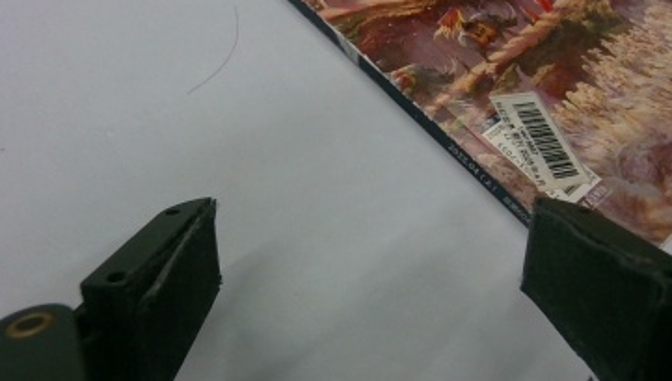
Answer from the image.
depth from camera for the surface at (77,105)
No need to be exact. 14 cm.
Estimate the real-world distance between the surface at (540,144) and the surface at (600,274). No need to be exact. 8 cm.
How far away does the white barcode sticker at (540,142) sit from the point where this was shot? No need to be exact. 13 cm.
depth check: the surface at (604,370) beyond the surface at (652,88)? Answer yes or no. No.
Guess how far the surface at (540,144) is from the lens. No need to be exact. 13 cm.
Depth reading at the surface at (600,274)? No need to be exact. 7 cm.
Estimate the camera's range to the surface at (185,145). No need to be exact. 13 cm.
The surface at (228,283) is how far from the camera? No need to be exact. 11 cm.
